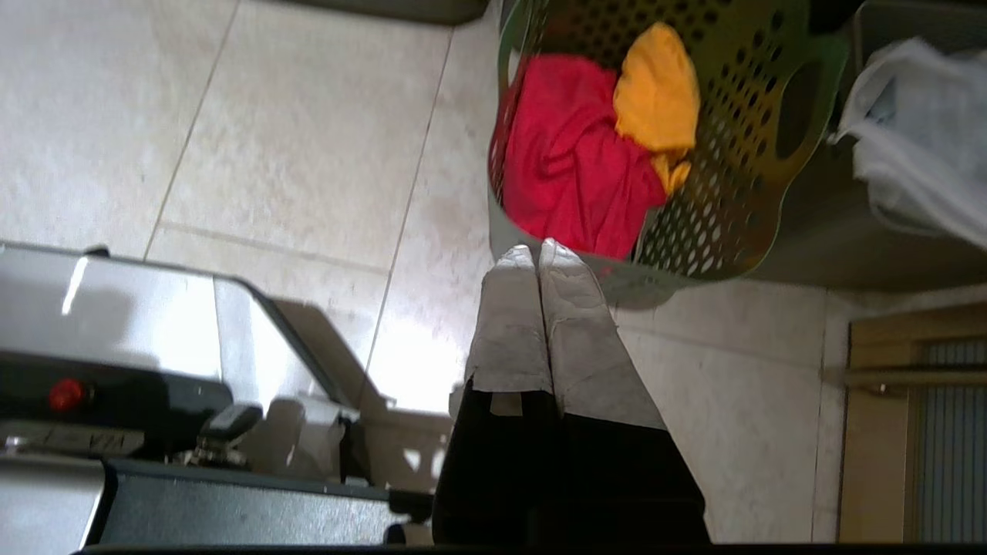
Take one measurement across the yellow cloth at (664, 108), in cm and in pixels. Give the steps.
True size ≈ 10.5 cm
Edge pixels: (613, 102), (698, 113)
Size in pixels = √((698 - 613)² + (113 - 102)²) = 86 px
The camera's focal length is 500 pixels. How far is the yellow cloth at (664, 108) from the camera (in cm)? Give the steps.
Distance from the camera = focal length · true size / size in pixels = 500 · 10.5 / 86 = 61.0 cm
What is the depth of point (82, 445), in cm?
42.2
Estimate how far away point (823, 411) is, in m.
0.75
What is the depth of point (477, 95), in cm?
78.0
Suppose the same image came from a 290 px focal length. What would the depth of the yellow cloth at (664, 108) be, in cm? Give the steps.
Distance from the camera = focal length · true size / size in pixels = 290 · 10.5 / 86 = 35.4 cm
